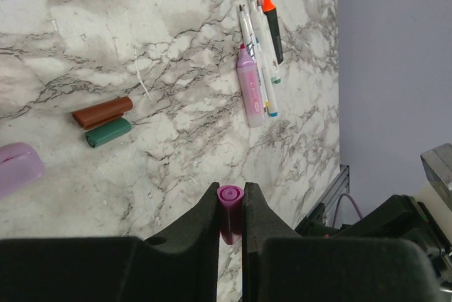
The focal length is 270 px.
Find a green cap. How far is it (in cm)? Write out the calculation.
Location: (107, 132)
Edges: (87, 141), (129, 123)
Size in pixels = √((129 − 87)² + (141 − 123)²) = 46 px
True size ≈ 3.1 cm
Depth = focal length × true size / size in pixels = 270 × 3.1 / 46 = 18.2 cm
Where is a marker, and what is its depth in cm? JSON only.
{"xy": [275, 29], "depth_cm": 37.1}
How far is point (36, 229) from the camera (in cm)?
17.0
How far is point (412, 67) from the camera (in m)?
0.615
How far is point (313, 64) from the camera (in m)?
0.535
